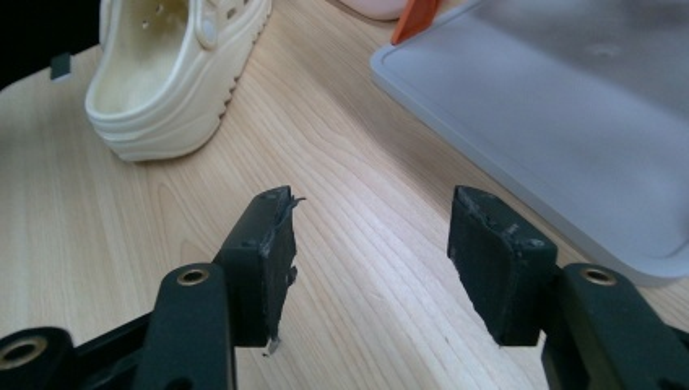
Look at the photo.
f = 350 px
Operator: Depth to the grey box located at 571,122, please.
A: 22.0 cm B: 78.3 cm C: 41.5 cm D: 11.7 cm
Robot: A
Operator: distance from camera to the surface at 629,85?
A: 23.0 cm B: 12.6 cm
Robot: A
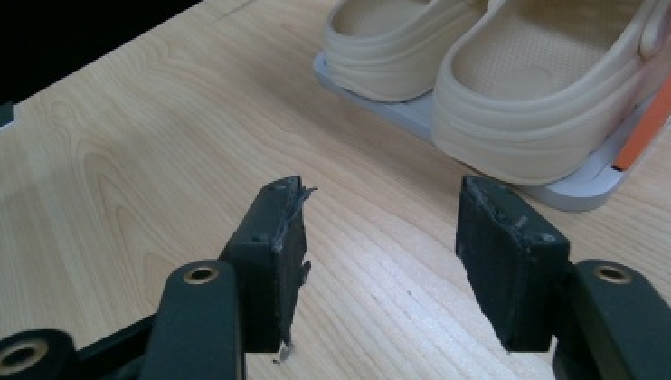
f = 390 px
Operator: Depth to the clogs located at 510,69, please.
A: 22.0 cm B: 14.9 cm C: 32.6 cm D: 10.1 cm
Robot: A
Operator: distance from camera to the surface at 425,303?
A: 31.9 cm B: 19.2 cm C: 53.0 cm
Robot: B
